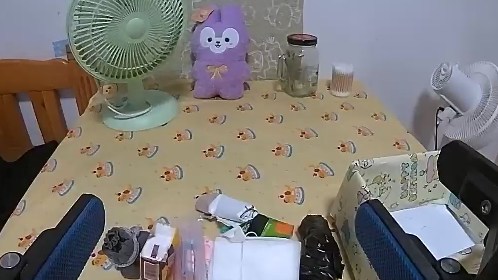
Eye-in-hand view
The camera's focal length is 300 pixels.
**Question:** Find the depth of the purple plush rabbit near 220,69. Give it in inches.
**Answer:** Looks like 26.7 inches.

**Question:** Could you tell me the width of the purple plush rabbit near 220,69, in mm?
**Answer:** 127 millimetres wide.

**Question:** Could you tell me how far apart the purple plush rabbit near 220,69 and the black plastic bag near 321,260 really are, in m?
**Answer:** My estimate is 0.487 metres.

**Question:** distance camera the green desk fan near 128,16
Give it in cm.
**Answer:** Somewhere near 45.2 centimetres.

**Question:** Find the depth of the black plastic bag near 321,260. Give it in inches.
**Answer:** Depth: 10.8 inches.

